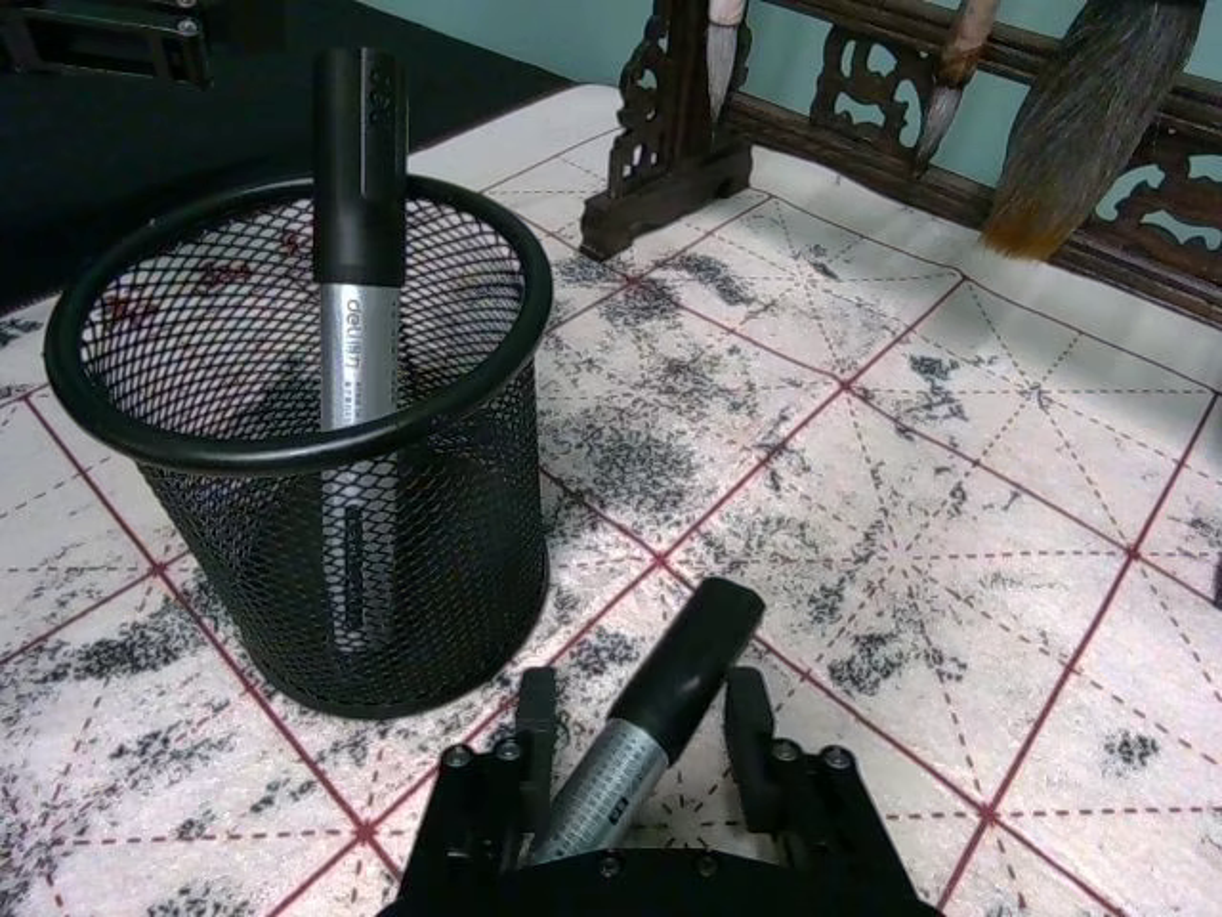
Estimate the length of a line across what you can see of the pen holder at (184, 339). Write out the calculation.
Physical span ≈ 8.5 cm
Edges: (189, 546), (551, 277)
Span in pixels = √((551 − 189)² + (546 − 277)²) = 451 px
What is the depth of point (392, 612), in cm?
15.4
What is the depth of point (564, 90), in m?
0.442
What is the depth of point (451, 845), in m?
0.118
